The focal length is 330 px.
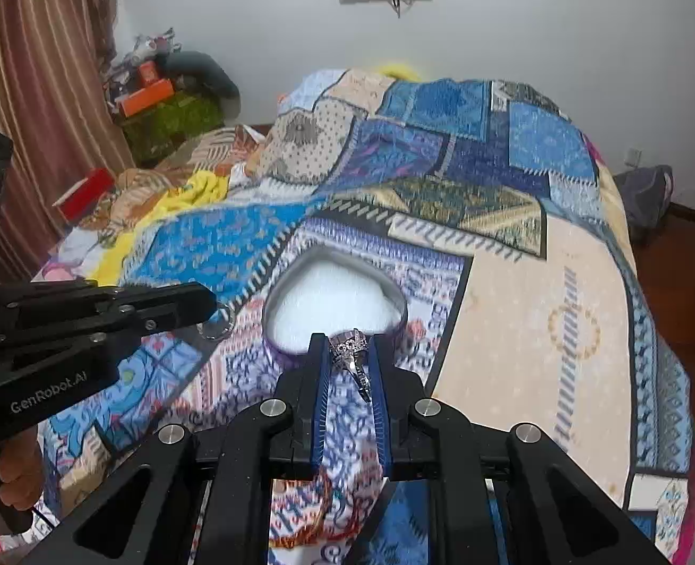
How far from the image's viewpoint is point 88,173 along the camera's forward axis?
1.361m

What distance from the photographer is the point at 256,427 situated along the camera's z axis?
0.072 m

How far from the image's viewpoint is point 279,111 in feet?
2.350

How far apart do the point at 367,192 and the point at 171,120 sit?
1534 millimetres

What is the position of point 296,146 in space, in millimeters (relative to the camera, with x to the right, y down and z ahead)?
(-104, -277, 625)

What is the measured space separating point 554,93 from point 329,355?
1559 millimetres

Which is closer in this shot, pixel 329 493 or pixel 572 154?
pixel 329 493

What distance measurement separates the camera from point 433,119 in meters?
0.662

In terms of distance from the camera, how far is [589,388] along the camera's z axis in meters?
0.190

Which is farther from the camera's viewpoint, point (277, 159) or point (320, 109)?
point (320, 109)

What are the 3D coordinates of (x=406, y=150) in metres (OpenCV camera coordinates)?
(0.111, -0.245, 0.571)

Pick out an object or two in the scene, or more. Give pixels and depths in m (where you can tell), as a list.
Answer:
- bedspread (540,317): 0.241 m
- ornate silver ring (351,346)
- heart-shaped tin (335,309): 0.238 m
- plain ring (216,325)

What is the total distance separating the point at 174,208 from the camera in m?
0.597

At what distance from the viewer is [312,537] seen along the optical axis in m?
0.136

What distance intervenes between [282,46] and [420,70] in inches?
27.62

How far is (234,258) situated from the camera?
0.337 metres

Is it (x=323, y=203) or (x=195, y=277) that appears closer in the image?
(x=195, y=277)

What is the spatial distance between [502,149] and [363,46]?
1.047 m
